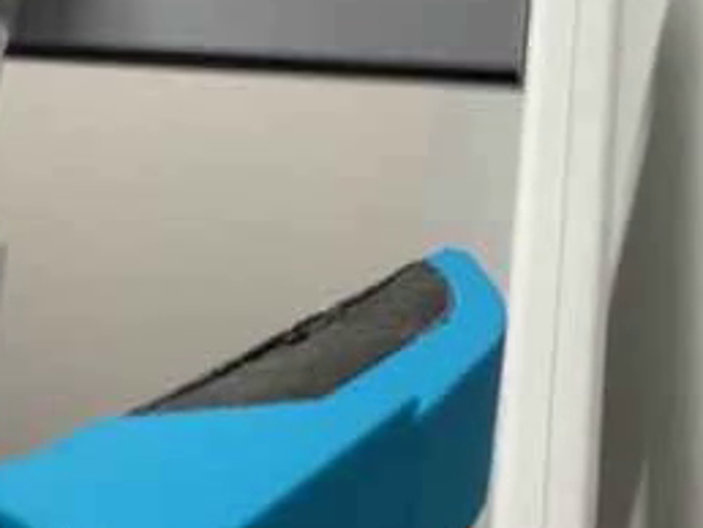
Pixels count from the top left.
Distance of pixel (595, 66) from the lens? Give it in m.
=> 0.253 m or so.
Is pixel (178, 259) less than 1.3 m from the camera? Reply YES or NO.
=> YES
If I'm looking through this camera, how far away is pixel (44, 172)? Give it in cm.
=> It's about 100.7 cm away.
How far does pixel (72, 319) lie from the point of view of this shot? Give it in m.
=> Somewhere near 1.018 m.
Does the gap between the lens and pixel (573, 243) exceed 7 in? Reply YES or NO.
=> YES
